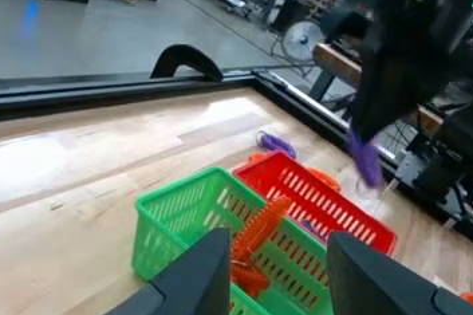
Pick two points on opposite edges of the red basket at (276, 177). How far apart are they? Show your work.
Actual size ~ 4.1 cm
Edge pixels: (307, 219), (330, 188)
Size in the image = sqrt((330 - 307)**2 + (219 - 188)**2) = 39 px
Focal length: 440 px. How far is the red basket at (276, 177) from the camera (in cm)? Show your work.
Distance from the camera = focal length * actual size / size in the image = 440 * 4.1 / 39 = 46.3 cm
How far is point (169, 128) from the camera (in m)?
0.518
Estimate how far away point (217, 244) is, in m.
0.094
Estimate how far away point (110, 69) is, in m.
2.525
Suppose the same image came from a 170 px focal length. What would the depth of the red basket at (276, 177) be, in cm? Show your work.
Distance from the camera = focal length * actual size / size in the image = 170 * 4.1 / 39 = 17.9 cm
